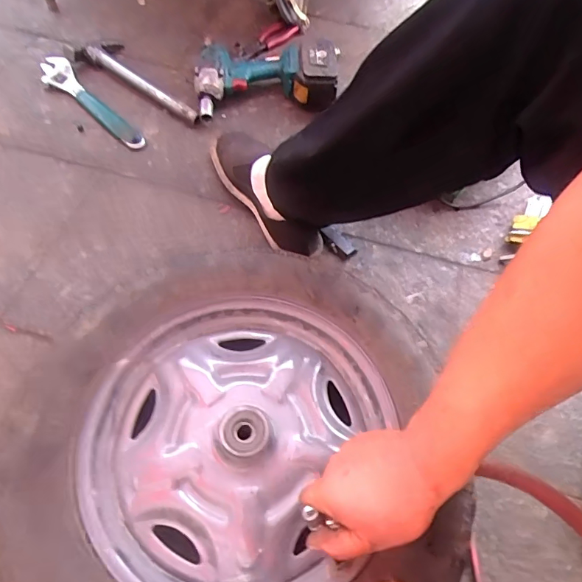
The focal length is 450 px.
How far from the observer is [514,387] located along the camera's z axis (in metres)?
0.299

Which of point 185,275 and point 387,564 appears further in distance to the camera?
point 185,275

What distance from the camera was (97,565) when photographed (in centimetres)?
39.2

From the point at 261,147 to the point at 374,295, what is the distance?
337 mm

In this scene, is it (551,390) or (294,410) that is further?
(294,410)

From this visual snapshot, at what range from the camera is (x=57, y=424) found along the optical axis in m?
0.446

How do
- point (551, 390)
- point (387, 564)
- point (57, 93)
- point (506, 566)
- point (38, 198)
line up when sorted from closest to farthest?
point (551, 390) < point (387, 564) < point (506, 566) < point (38, 198) < point (57, 93)

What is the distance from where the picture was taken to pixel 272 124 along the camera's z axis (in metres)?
0.846

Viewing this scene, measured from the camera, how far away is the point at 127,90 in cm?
85.9

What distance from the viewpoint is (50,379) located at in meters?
0.463

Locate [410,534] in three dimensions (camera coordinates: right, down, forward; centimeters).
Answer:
(9.7, 19.7, 36.3)

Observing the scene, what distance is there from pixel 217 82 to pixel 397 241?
43.9 cm

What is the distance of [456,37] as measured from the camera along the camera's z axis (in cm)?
34.1

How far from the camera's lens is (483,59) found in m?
0.326

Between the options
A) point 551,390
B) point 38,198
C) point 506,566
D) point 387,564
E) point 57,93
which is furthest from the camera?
point 57,93

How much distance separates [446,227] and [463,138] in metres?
0.383

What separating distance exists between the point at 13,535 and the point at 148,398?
0.167 meters

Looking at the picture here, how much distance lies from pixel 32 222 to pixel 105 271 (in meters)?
0.155

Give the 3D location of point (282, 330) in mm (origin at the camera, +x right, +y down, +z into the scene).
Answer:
(-11, 49, 559)

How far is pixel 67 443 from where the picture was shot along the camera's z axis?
17.38 inches

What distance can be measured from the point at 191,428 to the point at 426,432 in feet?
0.807

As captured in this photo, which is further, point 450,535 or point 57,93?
point 57,93

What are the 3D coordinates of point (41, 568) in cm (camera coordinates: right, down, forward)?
(-21.2, 23.6, 38.1)
